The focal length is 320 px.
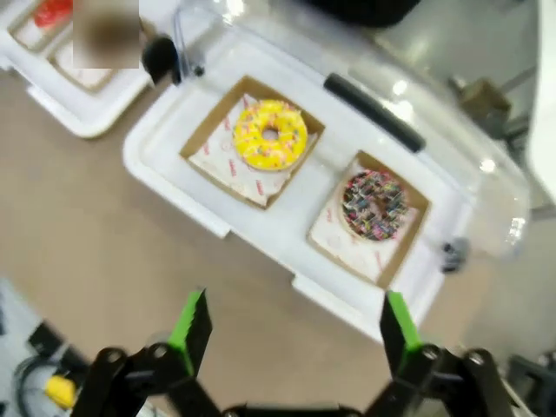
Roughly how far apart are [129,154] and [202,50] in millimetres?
169

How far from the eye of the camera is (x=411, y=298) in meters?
0.412

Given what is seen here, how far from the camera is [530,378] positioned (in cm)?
128.9

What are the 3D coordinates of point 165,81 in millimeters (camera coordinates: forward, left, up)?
(409, 170, 194)

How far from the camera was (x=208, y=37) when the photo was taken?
377 millimetres

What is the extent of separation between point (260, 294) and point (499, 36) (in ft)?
9.405

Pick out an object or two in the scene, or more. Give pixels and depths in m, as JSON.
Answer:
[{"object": "yellow donut", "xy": [269, 134], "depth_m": 0.410}]

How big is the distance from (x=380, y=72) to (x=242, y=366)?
37.1cm

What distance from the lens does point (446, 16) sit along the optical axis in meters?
1.801

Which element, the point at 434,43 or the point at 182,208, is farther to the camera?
the point at 434,43

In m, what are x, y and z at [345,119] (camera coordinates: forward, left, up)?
(0.435, -0.091, 0.138)

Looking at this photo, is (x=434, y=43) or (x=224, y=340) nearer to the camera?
(x=224, y=340)

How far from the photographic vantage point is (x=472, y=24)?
1845mm

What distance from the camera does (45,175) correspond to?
362mm

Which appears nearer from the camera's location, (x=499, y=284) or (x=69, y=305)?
(x=69, y=305)

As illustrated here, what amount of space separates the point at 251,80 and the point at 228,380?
39.8cm

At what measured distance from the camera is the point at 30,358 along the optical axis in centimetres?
42.3

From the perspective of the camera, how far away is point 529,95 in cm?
167.1
